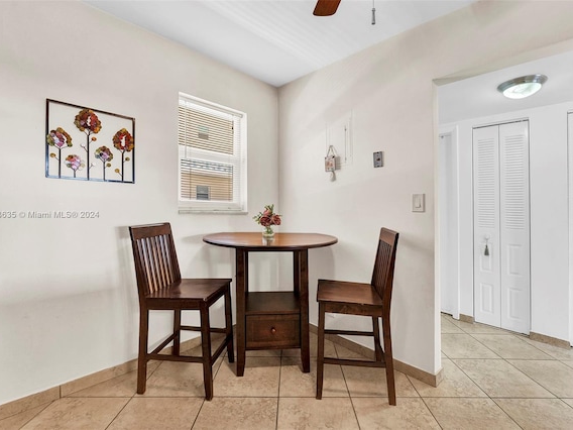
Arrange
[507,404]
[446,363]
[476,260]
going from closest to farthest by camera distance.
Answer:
[507,404] → [446,363] → [476,260]

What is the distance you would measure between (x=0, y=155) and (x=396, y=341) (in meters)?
2.75

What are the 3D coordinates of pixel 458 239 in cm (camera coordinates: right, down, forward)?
(192, 27, 300)

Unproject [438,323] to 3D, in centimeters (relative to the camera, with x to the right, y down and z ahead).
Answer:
(105, 75, 186)

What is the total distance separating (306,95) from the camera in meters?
2.70

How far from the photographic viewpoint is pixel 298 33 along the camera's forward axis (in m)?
2.06

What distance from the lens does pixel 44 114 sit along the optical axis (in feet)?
5.49

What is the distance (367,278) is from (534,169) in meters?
1.95

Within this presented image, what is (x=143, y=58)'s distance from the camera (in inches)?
81.1

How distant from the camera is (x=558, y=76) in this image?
6.45 ft

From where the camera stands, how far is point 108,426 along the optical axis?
1489 mm

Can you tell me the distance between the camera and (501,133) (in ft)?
8.95

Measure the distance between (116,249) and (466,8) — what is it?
2.78m

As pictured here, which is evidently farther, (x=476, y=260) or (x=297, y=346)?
(x=476, y=260)

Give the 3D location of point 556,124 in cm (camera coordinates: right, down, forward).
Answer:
(245, -82, 242)

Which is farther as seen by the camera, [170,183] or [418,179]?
[170,183]

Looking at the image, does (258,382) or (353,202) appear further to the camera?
(353,202)

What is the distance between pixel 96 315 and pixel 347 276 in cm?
188

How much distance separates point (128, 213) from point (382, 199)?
6.18 ft

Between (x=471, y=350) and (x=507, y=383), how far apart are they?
0.48 meters

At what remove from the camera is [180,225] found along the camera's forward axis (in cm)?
227

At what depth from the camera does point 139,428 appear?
1476 mm

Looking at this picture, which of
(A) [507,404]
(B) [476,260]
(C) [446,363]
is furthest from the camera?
(B) [476,260]
